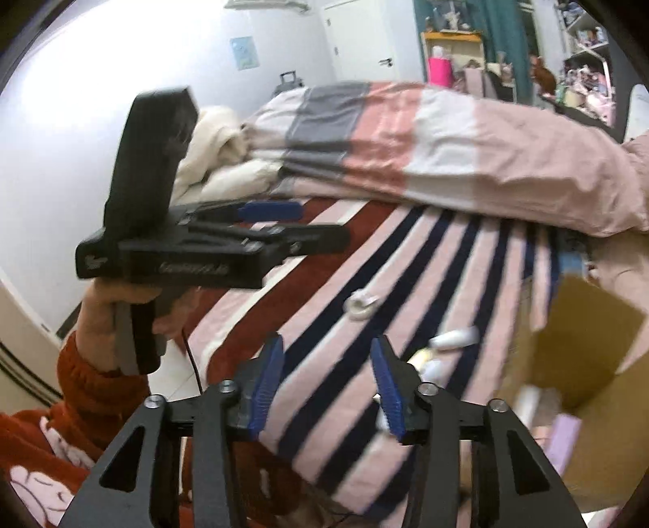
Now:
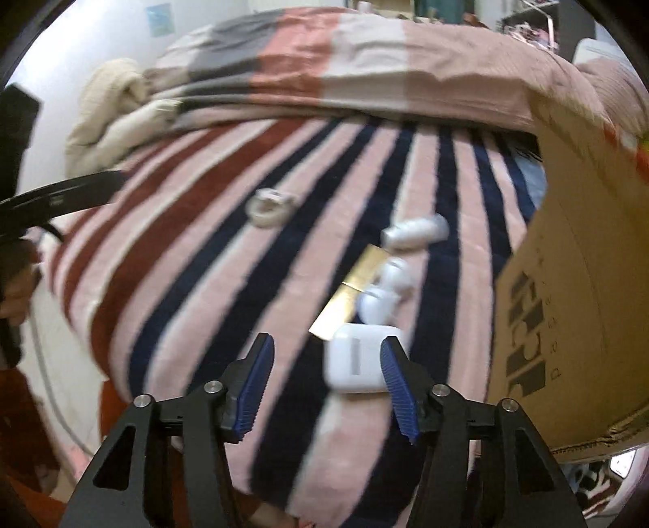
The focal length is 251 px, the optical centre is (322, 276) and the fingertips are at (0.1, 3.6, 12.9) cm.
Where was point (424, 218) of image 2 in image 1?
[462, 329]
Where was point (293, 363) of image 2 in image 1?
[362, 412]
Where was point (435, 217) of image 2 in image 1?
[470, 327]
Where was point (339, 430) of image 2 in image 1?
[380, 452]
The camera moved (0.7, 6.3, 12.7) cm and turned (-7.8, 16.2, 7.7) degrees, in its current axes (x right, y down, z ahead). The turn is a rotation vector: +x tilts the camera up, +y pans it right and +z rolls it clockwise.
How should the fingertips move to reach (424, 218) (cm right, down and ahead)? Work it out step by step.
Match in image 1: (462, 329)
Lens distortion: too large to triangulate
Depth by eye ≈ 21.5 cm
Right of the camera ≈ 9.5 cm
Down from the camera ≈ -5.4 cm
Offset = (right, down, depth) − fingertips = (9.5, -5.4, 21.5) − (0.1, 3.6, 12.9) = (9.4, -9.0, 8.6) cm
Between the fingers? no
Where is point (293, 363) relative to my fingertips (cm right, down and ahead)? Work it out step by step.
Match in image 1: (362, 412)
Lens distortion: too large to triangulate
Depth by eye ≈ 16.3 cm
Right of the camera ≈ -2.0 cm
Down from the camera ≈ 5.9 cm
Offset = (right, down, depth) − fingertips = (-2.0, 5.9, 16.3) − (0.1, 3.6, 12.9) = (-2.1, 2.3, 3.4) cm
Between the fingers? no
